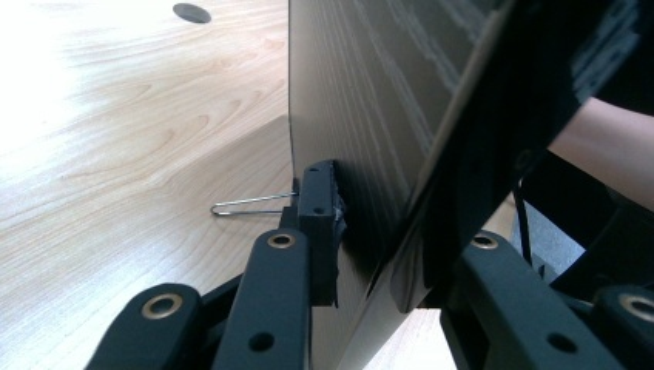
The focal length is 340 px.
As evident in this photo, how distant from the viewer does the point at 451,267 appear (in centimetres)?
7.3

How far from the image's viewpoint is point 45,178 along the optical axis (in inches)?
9.54

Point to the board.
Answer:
[370, 99]

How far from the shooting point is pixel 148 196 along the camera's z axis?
0.265 metres

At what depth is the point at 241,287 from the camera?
0.062 metres

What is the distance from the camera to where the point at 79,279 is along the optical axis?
0.211 metres

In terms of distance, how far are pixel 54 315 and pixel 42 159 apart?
0.402 feet

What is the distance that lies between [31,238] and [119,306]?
0.073 meters

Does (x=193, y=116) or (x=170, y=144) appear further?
(x=193, y=116)

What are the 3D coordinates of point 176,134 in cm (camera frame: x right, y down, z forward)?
(-14.1, -4.7, 31.4)

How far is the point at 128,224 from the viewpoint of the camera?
0.245 meters

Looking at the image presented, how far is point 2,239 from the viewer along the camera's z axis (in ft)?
0.685

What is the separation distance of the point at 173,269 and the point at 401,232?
220 mm

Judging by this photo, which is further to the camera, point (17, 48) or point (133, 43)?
point (133, 43)

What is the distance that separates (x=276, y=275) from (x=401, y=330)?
0.813 ft

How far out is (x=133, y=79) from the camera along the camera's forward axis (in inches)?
13.25

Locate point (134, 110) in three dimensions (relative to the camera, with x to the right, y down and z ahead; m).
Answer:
(-0.181, -0.071, 0.313)

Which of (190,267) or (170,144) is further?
(170,144)
